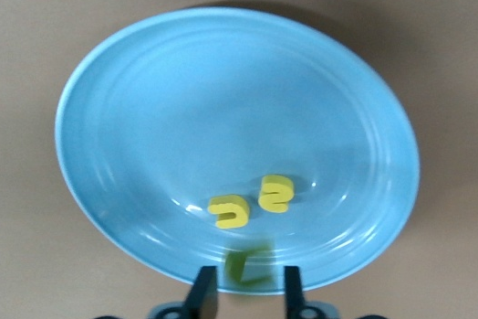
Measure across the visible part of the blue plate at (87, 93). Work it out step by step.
Real size: about 18.6 cm
Opposite edges: (57, 106), (416, 194)
Size in pixels = sqrt((416 - 57)^2 + (194 - 106)^2) = 370 px
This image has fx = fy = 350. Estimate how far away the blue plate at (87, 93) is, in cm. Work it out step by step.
Depth = focal length * real size / size in pixels = 350 * 18.6 / 370 = 17.6 cm
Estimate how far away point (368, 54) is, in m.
0.17
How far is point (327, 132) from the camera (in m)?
0.19
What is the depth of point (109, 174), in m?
0.21
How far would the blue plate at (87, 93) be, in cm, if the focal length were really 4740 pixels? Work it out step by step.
Depth = focal length * real size / size in pixels = 4740 * 18.6 / 370 = 238.3 cm
